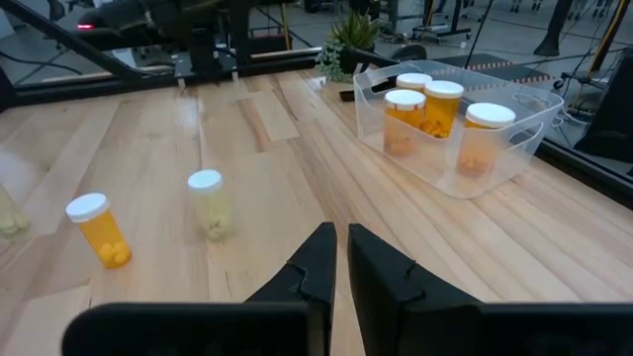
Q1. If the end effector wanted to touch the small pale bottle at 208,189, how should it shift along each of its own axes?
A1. In the end effector's frame, the offset from the fingertips to the small pale bottle at 208,189 is 9.8 cm to the left, 4.4 cm down and 14.7 cm forward.

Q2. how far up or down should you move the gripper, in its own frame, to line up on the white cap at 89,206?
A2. The up/down offset of the white cap at 89,206 from the tool axis, in gripper coordinates, is 4.8 cm down.

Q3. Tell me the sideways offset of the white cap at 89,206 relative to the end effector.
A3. Centering the tool tip on the white cap at 89,206 calls for a sideways translation of 18.2 cm to the left.

